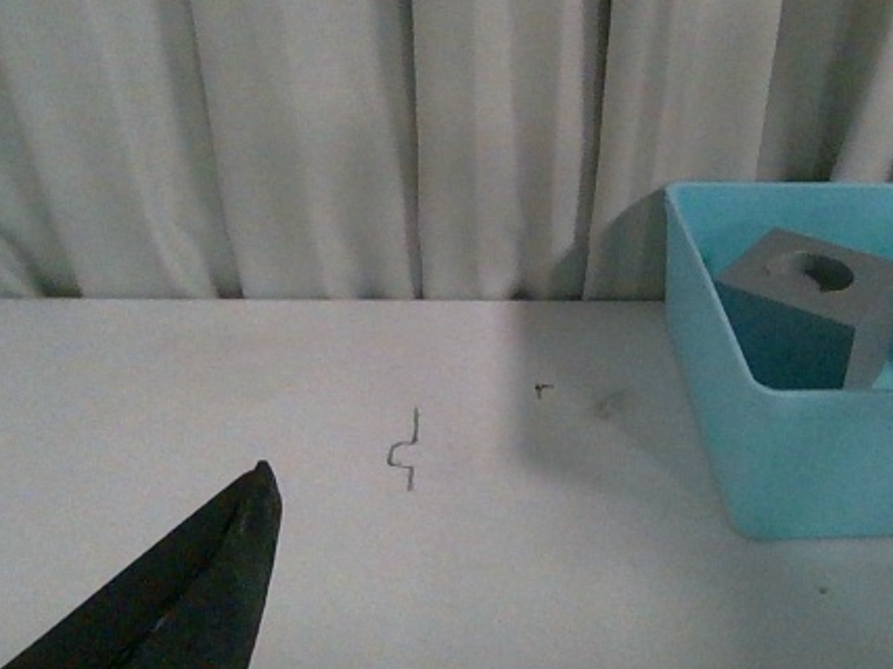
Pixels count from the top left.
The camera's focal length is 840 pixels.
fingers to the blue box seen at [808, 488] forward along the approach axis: 233 millimeters.
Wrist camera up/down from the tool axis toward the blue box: Down.
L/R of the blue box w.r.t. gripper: Right.
